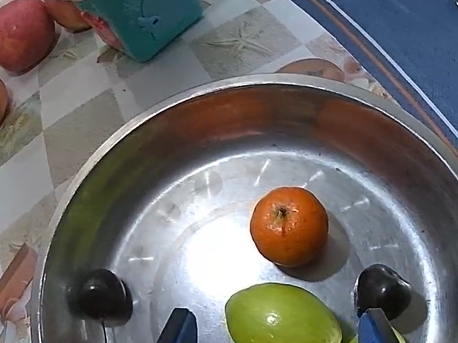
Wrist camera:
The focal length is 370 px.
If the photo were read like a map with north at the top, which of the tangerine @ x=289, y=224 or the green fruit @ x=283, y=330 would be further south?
The green fruit.
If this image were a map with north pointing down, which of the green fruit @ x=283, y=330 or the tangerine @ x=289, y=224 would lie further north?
The green fruit.
